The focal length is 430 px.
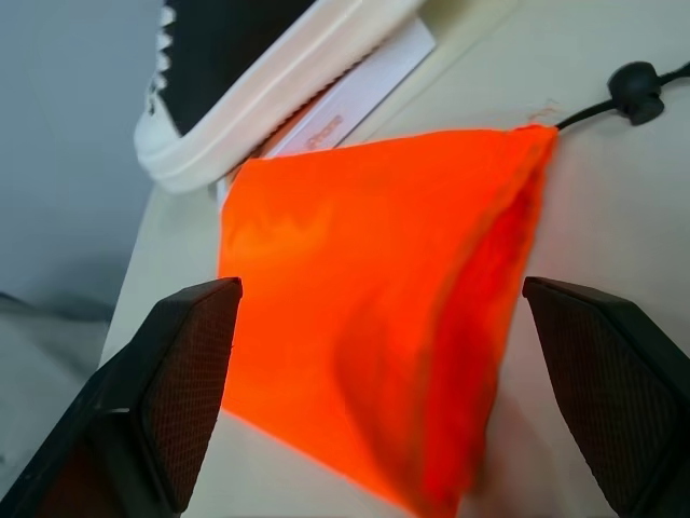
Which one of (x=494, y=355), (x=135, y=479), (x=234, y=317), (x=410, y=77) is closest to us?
(x=135, y=479)

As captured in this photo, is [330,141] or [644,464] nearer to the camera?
[644,464]

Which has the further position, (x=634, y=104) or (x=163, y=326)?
(x=634, y=104)

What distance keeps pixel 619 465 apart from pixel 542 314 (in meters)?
0.033

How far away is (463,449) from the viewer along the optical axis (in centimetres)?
11.5

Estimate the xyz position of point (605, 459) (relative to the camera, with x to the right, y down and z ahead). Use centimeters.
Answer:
(4.4, 3.3, 7.2)

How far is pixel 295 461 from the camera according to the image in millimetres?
144

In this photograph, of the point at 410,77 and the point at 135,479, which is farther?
the point at 410,77

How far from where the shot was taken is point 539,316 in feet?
0.313

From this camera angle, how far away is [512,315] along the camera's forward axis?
12.7cm

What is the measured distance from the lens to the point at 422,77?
0.254 metres

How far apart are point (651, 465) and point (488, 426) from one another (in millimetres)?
57

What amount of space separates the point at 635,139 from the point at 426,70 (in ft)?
0.492

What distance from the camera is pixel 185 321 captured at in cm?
7.3

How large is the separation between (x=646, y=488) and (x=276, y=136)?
27.1 cm

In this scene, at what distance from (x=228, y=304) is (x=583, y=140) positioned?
129 millimetres

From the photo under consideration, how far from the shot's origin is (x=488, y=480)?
10.9 cm

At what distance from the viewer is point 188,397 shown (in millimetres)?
71

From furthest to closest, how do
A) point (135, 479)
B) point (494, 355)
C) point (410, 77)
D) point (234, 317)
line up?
point (410, 77) > point (494, 355) > point (234, 317) > point (135, 479)

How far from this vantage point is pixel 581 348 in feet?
0.259

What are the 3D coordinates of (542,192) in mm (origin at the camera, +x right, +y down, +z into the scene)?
(67, -24, 144)

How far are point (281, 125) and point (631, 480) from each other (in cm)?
27.2

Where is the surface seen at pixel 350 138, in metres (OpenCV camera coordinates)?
(0.004, -0.079, 0.271)
